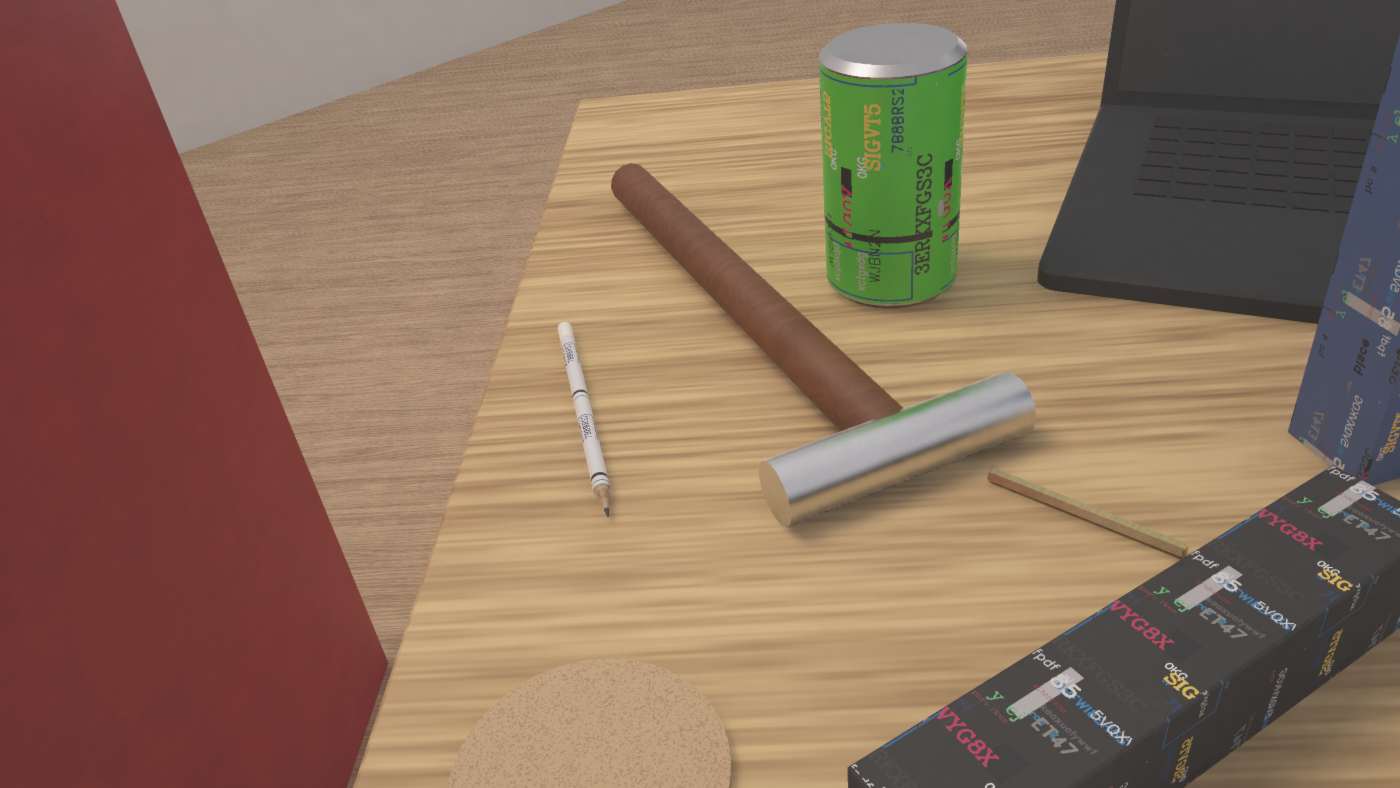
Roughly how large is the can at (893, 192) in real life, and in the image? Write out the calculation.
Physical size ≈ 13.2 cm
Opposite edges: (893, 23), (893, 307)
Size in the image = 307 − 23 = 284 px
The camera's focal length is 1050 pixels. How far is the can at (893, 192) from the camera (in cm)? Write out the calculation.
Depth = focal length × physical size ÷ size in the image = 1050 × 13.2 ÷ 284 = 48.8 cm
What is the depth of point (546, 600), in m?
0.385
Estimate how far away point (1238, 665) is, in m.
0.280
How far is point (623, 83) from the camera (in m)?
2.769
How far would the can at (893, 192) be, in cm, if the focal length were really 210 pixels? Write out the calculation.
Depth = focal length × physical size ÷ size in the image = 210 × 13.2 ÷ 284 = 9.8 cm
